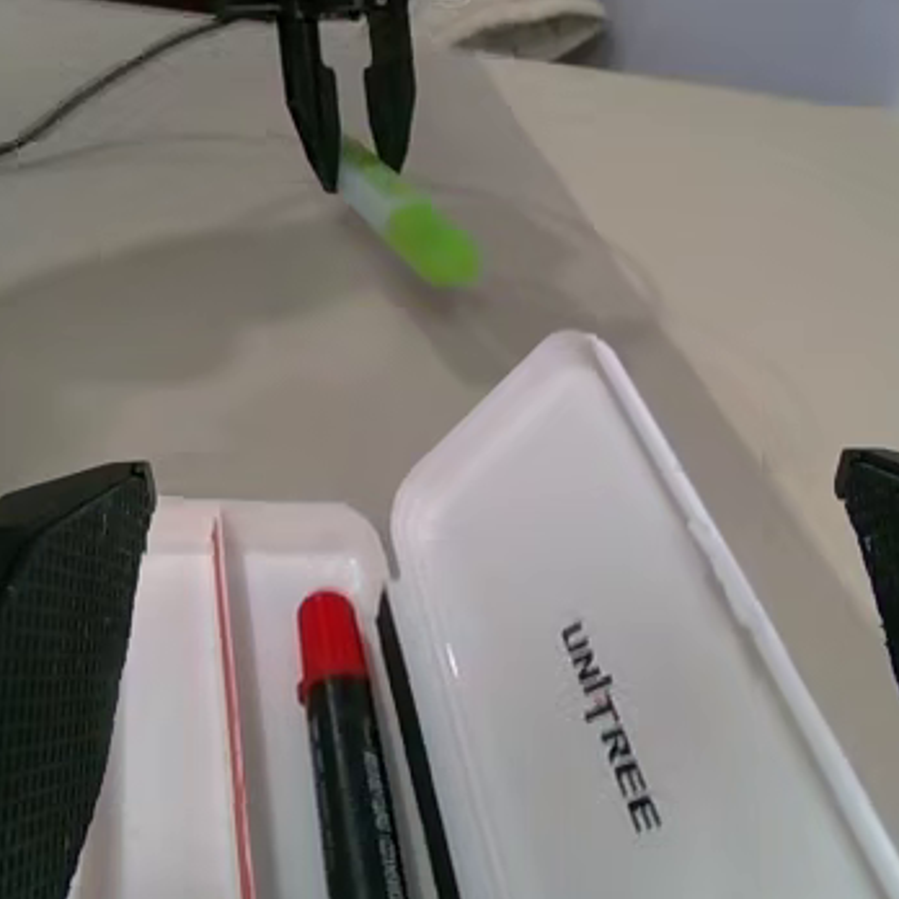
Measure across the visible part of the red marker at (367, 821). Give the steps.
Real span ≈ 1.7 cm
Opposite edges: (320, 828), (395, 818)
Span in pixels = sqrt((395 - 320)^2 + (828 - 818)^2) = 76 px
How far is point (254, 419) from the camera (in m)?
0.35
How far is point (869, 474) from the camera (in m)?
0.10
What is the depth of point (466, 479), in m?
0.28
